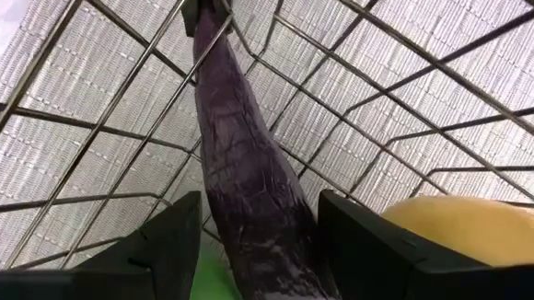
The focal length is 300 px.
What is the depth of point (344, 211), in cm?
8.6
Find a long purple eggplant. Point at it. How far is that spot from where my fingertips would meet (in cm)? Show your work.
Where the fingertips would meet: pixel (266, 206), depth ≈ 10.9 cm
Long purple eggplant: pixel (262, 216), depth ≈ 9.3 cm
Ahead = object depth - fingertip depth = 9.3 - 10.9 = -1.6 cm
Right of the fingertips ≈ -0.3 cm
Down from the fingertips ≈ 0.0 cm
Distance = √(ahead² + right² + down²) = √((-1.6)² + (-0.3)² + 0.0²) = 1.6 cm
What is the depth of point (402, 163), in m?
0.171
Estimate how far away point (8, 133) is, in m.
0.156
